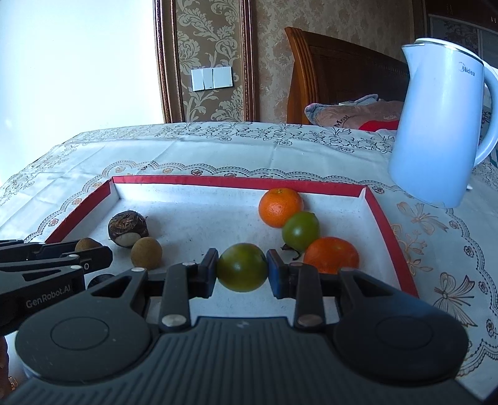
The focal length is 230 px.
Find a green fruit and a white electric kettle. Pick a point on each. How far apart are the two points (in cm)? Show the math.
Green fruit: pixel (242, 267), depth ≈ 12.0 cm
White electric kettle: pixel (436, 149), depth ≈ 22.6 cm
Offset in the image plane ≈ 28.3 cm
Depth offset = 22.6 − 12.0 = 10.6 cm
Straight-line distance = √(offset in the image plane² + depth offset²) = √(28.3² + 10.6²) = 30.2 cm
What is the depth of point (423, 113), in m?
0.229
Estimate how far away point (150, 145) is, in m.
0.464
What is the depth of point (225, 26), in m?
0.766
